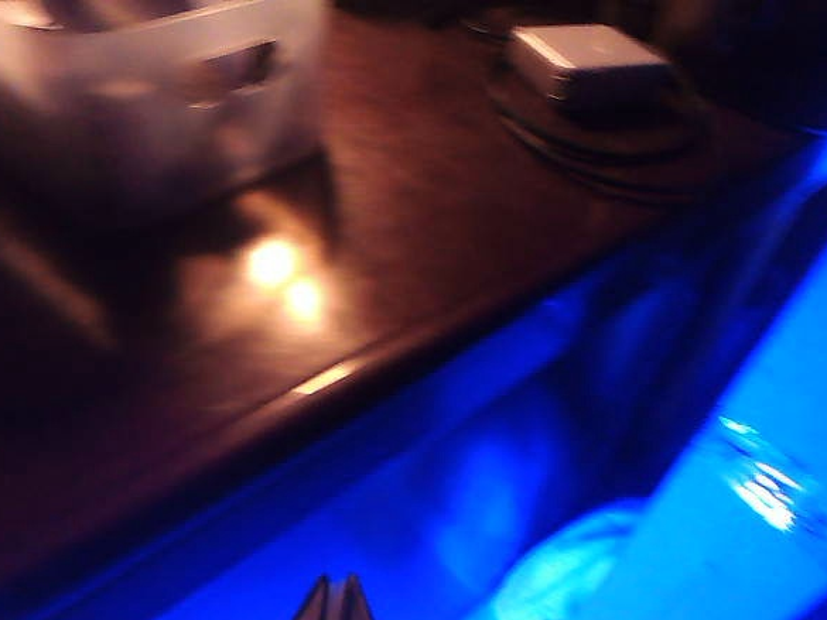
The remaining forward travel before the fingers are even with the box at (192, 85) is 22.7 cm.
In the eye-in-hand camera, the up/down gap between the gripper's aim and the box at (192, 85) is 2.9 cm up.
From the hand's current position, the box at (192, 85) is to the left.
